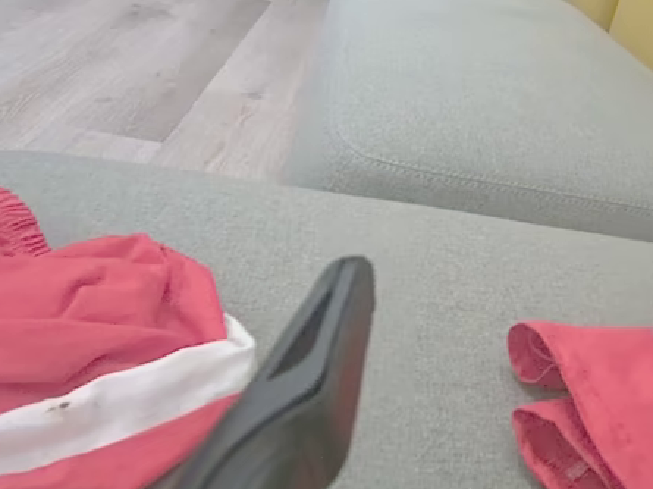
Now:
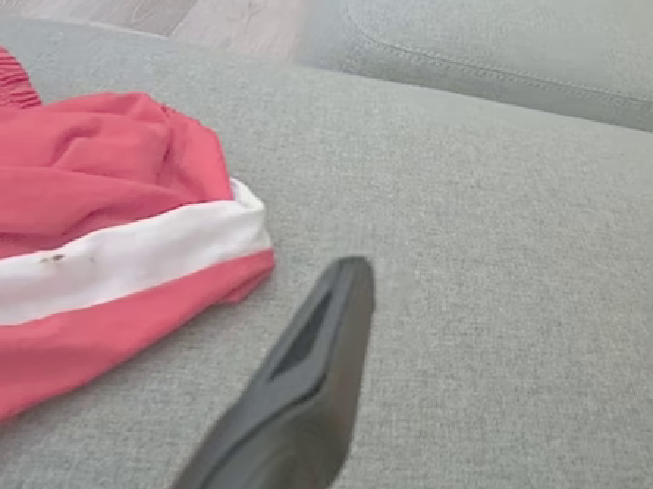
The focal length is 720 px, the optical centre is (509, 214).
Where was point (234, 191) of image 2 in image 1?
[227, 329]
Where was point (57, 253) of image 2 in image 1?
[64, 401]
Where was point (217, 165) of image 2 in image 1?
[212, 303]
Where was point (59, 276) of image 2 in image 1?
[65, 423]
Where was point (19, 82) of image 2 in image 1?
[28, 227]
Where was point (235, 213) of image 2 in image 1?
[229, 353]
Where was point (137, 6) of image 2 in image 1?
[133, 114]
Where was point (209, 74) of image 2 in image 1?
[204, 203]
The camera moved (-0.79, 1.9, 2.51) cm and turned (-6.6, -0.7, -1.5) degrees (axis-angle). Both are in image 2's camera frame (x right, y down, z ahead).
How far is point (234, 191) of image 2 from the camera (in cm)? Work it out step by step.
Match in image 1: (227, 329)
Lens distortion: small
Without the rotation = (227, 329) rotated by (6.6, 0.7, 1.5) degrees = (238, 238)
Disparity in y = 238 - 191 = 47 px
Pixels from centre = 238 - 214 = 24 px
Depth = (focal length * move down - pixels from centre * move ahead) / disparity = (720 * 1.9 - 24 * 2.51) / 47 = (1368 - 60.24) / 47 = 1307.76 / 47 = 27.8 cm
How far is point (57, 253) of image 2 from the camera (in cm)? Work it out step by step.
Match in image 1: (64, 401)
Lens distortion: too large to triangulate
Depth by eye: about 22.0 cm
